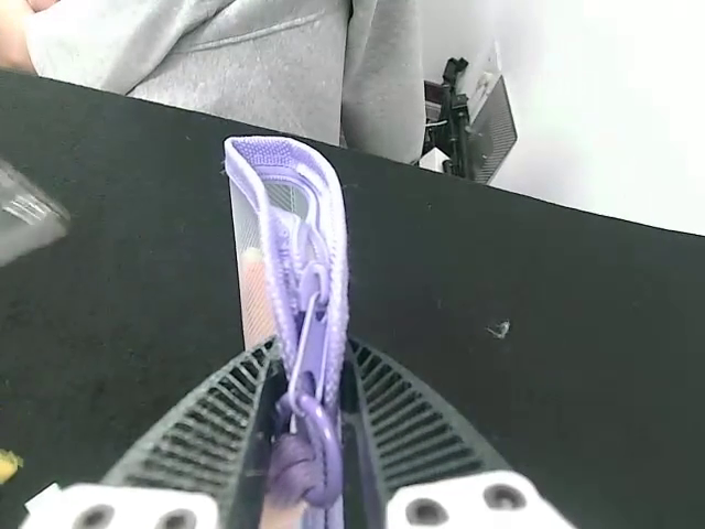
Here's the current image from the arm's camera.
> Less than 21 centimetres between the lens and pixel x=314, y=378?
Yes.
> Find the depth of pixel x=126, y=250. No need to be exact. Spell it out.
Thirty-seven centimetres.
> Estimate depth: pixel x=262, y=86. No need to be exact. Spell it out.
Fifty-one centimetres.
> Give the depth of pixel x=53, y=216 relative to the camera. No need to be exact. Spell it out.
Thirty-eight centimetres.
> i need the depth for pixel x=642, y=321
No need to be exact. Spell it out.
Forty-four centimetres.
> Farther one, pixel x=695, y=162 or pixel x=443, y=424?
Pixel x=695, y=162.
